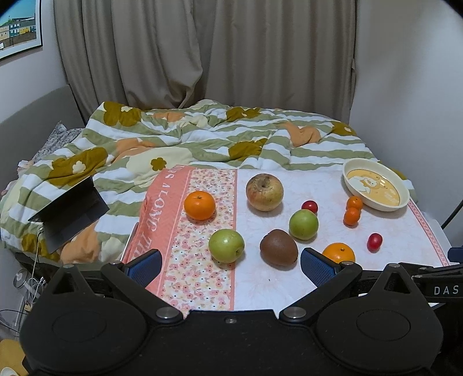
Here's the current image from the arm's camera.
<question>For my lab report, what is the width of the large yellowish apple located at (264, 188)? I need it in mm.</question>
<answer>About 69 mm</answer>
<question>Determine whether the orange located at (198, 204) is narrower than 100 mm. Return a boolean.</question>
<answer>True</answer>
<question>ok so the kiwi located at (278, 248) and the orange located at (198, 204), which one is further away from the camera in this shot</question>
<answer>The orange</answer>
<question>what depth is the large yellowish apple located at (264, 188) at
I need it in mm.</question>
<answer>About 391 mm</answer>
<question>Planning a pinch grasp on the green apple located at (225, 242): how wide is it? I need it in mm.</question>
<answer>About 53 mm</answer>
